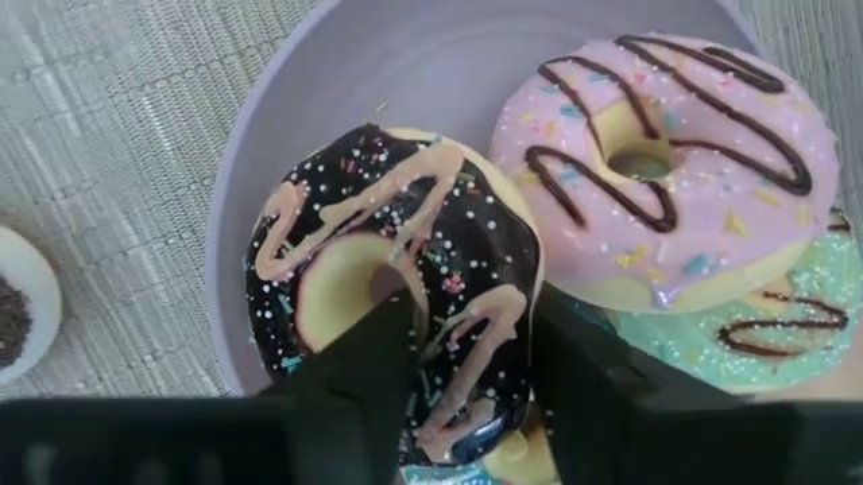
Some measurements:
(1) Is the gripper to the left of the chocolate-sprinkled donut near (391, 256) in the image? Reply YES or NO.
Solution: NO
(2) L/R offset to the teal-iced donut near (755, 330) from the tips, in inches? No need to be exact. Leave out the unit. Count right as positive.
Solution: +3
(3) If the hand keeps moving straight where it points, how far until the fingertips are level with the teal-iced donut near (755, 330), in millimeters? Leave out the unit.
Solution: 7
